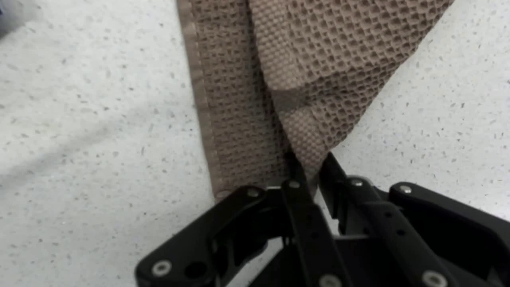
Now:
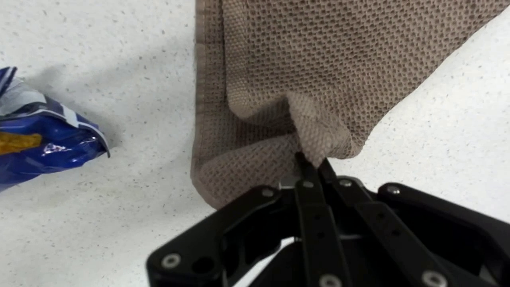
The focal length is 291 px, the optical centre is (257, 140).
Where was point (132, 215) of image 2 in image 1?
[90, 175]
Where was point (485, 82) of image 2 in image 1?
out of view
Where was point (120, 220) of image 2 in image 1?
[70, 186]
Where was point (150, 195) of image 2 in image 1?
[114, 128]
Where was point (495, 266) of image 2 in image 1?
on the gripper
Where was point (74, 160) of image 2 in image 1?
out of view
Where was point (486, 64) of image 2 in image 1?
out of view
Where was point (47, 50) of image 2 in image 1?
out of view
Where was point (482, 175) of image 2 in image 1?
out of view
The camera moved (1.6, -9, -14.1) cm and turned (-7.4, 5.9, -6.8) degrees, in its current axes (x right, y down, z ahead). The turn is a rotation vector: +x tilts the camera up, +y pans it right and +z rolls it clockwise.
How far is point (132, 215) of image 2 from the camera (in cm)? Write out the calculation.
In image 1: (90, 175)
Lens distortion: small
Corrected for the turn = (90, 175) rotated by (7.4, -5.9, 6.8) degrees = (47, 115)
Disparity in y = 115 - 215 = -100 px
Pixels from centre = 115 - 140 = -25 px
Depth = (focal length * move down - pixels from centre * move ahead) / disparity = (291 * (-9) - (-25) * (-14.1)) / (-100) = (-2619 - 352.5) / (-100) = -2971.5 / (-100) = 29.7 cm
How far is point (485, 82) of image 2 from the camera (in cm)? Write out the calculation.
In image 1: out of view, so can't triangulate
Depth by eye: about 28.7 cm
